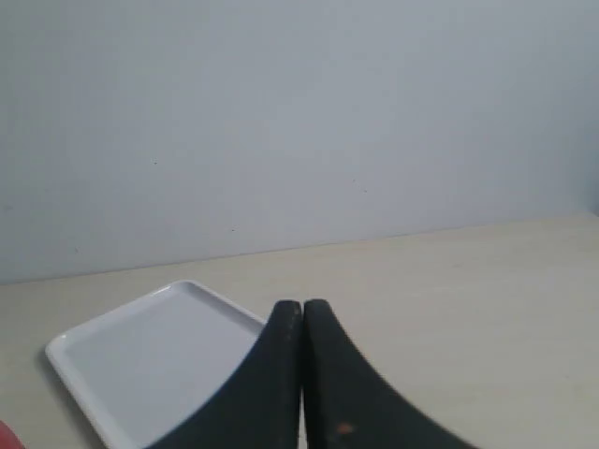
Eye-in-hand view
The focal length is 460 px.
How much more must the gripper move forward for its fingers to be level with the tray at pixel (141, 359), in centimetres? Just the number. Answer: 29.8
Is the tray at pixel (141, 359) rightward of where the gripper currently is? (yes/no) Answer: No
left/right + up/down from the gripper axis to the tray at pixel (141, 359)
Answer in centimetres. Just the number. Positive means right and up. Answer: -16.1, -24.5
